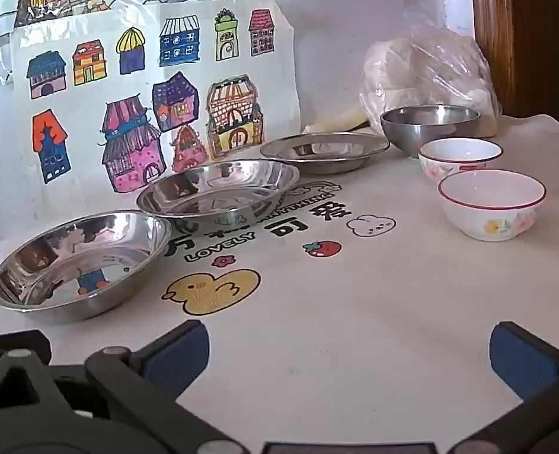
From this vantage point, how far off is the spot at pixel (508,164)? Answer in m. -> Somewhere near 0.459 meters.
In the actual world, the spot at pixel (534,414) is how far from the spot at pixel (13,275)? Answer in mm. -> ~390 millimeters
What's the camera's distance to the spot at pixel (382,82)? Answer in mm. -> About 577 millimeters from the camera.
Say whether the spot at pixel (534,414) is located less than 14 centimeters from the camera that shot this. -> yep
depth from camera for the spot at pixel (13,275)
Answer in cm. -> That's 33.3 centimeters.
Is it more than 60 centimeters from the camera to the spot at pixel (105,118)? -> nope
